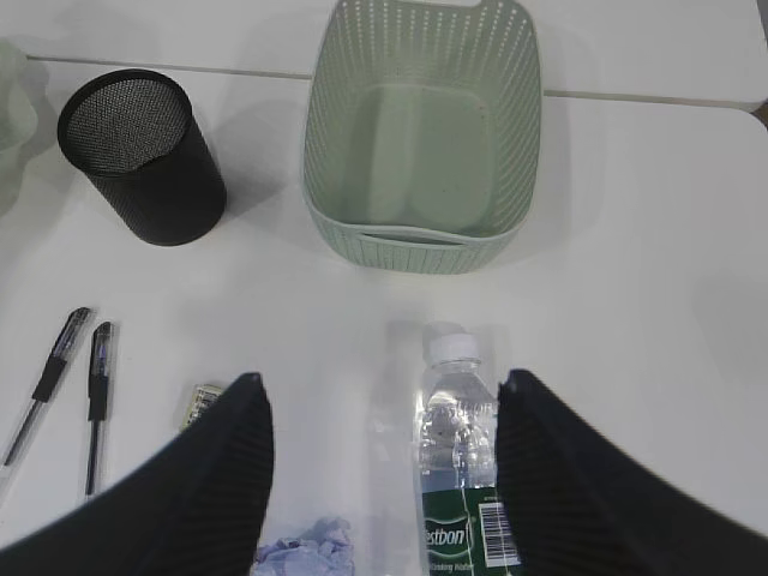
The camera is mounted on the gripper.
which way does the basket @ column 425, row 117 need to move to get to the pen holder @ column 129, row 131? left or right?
left
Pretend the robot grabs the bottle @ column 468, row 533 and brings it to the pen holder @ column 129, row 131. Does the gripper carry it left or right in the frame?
left
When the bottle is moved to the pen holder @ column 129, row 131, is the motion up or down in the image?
up
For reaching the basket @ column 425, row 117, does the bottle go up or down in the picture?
up
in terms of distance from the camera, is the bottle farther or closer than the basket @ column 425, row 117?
closer
